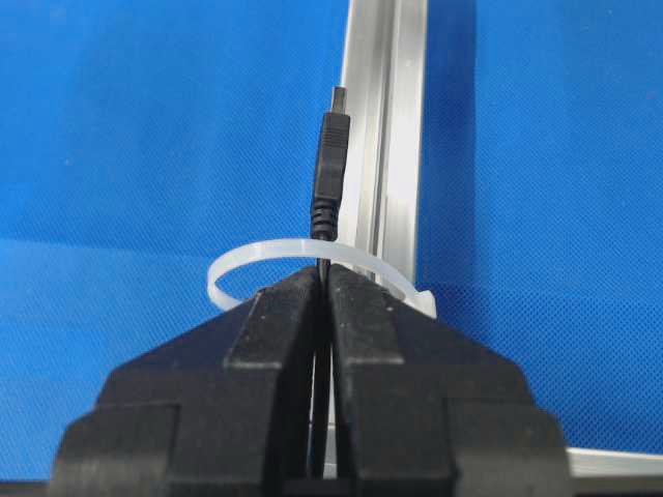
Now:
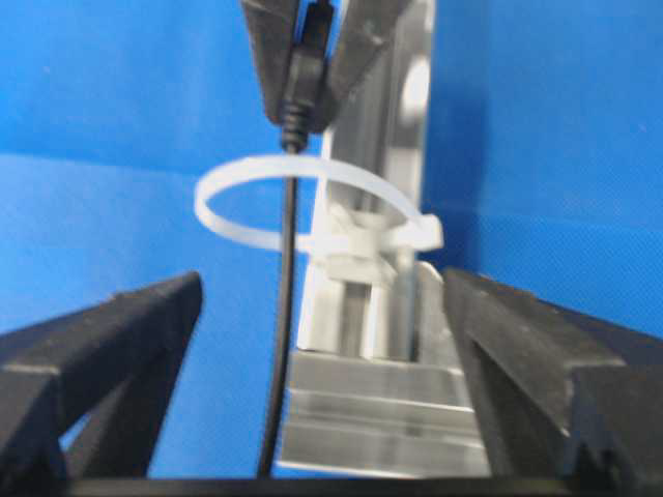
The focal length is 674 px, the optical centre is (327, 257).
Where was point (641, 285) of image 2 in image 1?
[629, 353]
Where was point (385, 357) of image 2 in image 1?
hidden
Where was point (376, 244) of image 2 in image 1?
hidden
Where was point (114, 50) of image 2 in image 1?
[128, 144]
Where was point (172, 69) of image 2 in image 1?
[182, 160]
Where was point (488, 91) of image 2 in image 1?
[476, 174]
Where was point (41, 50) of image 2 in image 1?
[61, 145]
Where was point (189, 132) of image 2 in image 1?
[197, 217]
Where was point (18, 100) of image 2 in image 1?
[38, 192]
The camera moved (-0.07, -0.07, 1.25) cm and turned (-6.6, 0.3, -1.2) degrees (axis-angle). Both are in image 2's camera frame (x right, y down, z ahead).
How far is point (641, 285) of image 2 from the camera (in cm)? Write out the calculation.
In image 1: (629, 353)
Lens distortion: small
Without the rotation = (629, 353) rotated by (6.6, -0.3, 1.2) degrees = (620, 281)
Disparity in x = 620 - 641 = -21 px
Pixels from centre = 620 - 327 = 293 px
Depth = (focal length × move right - pixels from centre × move ahead) / disparity = (674 × (-0.07) - 293 × 1.25) / (-21) = (-47.18 - 366.25) / (-21) = -413.43 / (-21) = 19.7 cm
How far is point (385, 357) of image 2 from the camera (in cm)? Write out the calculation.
In image 1: hidden, so can't triangulate
Depth ≈ 17.3 cm
